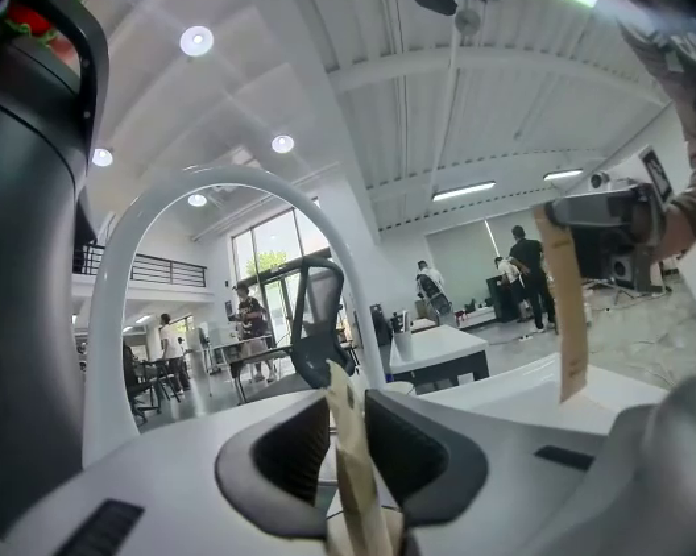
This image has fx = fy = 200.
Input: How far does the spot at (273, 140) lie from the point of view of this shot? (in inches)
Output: 154.0 inches
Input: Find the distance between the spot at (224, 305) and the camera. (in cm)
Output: 578.3 centimetres
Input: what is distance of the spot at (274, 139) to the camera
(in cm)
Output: 389.3 centimetres
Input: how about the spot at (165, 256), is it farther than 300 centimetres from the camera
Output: yes
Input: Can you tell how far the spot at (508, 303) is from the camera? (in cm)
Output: 377.0 centimetres
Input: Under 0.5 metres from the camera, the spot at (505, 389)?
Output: yes
